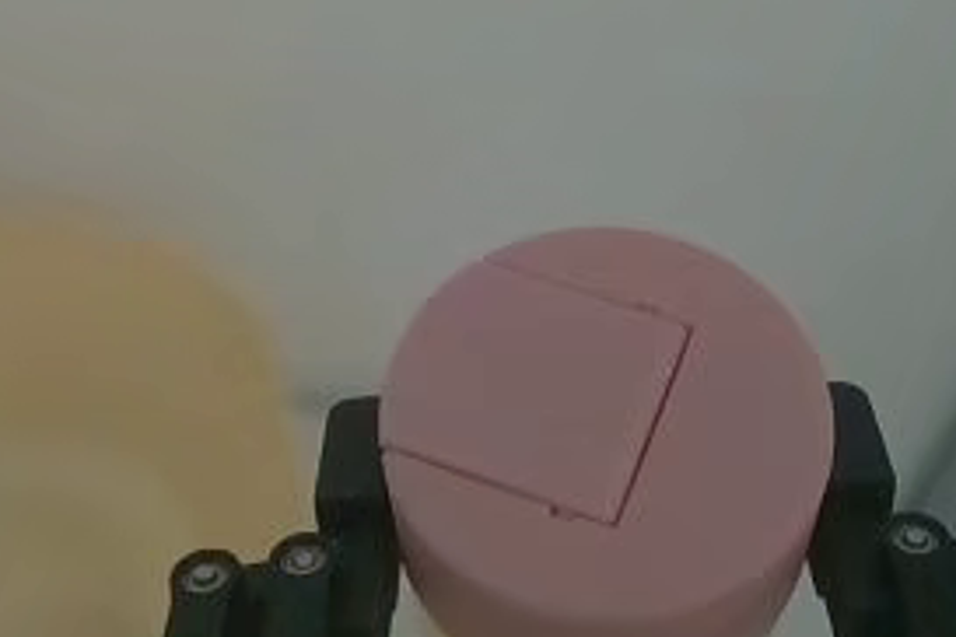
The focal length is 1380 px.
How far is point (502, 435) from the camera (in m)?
0.156
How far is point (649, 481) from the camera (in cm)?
15.3
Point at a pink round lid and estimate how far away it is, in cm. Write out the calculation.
Location: (604, 404)
Opposite edges: (386, 462), (828, 462)
Apparent span = 828 - 386 = 442 px
Physical span ≈ 5.0 cm
Depth = focal length · physical span / apparent span = 1380 · 5.0 / 442 = 15.6 cm
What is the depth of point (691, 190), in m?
0.454
